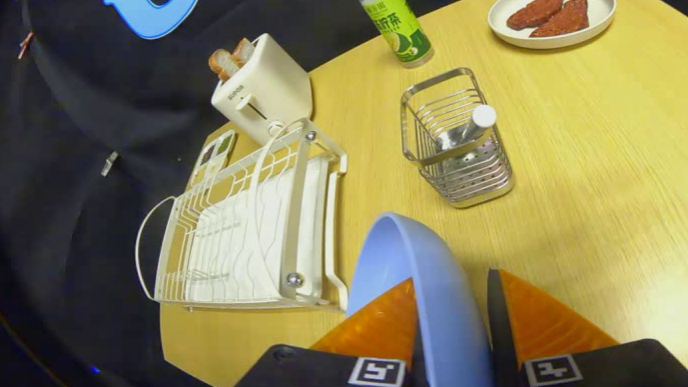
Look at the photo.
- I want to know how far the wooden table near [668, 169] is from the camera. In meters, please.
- approximately 0.167 m
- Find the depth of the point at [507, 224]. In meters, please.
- approximately 0.260 m
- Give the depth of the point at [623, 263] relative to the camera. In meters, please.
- approximately 0.172 m
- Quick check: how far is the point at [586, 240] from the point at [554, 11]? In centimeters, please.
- approximately 38.5 cm
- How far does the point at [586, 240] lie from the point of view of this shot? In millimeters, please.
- approximately 202 mm
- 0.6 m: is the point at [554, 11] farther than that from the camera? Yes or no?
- no
